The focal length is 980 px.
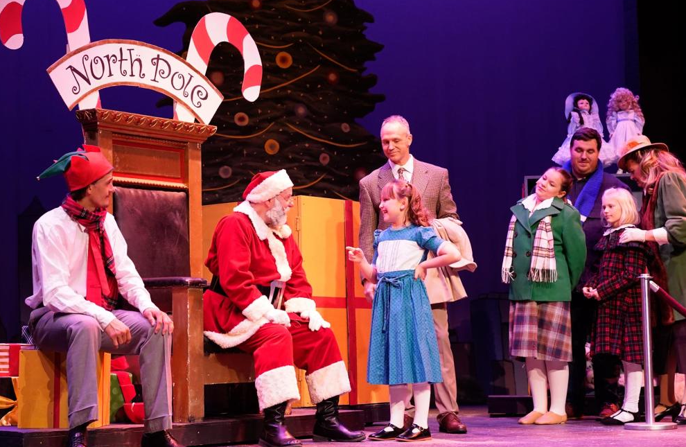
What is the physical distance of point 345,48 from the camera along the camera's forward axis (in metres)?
7.34

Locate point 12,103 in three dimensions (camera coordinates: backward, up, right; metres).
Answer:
(-7.45, 0.91, -2.50)

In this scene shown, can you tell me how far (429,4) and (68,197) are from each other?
17.0ft

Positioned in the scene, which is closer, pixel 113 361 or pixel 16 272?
pixel 113 361

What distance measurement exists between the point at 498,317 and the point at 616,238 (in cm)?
273

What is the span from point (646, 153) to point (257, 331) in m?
2.40

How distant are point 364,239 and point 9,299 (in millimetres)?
3279

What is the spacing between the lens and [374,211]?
17.0 ft

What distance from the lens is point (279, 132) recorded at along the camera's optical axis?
703 cm

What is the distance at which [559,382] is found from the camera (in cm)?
525

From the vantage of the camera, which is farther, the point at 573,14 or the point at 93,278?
the point at 573,14

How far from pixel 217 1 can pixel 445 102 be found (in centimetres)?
228

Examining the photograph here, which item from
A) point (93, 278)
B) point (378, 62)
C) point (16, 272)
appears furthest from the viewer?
point (378, 62)

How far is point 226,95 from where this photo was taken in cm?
703

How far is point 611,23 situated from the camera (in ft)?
27.9

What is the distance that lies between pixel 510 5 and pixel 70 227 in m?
5.63

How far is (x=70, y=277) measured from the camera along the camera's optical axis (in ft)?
13.3

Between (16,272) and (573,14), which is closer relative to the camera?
(16,272)

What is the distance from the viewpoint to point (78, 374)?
377 centimetres

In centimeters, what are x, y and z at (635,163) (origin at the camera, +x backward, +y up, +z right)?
(-535, 33, 160)

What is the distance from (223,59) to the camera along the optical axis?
7.09 m

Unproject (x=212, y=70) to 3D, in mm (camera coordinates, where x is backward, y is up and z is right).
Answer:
(-7077, 1103, -940)

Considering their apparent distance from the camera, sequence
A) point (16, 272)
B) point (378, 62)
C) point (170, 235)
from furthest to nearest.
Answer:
point (378, 62) > point (16, 272) > point (170, 235)
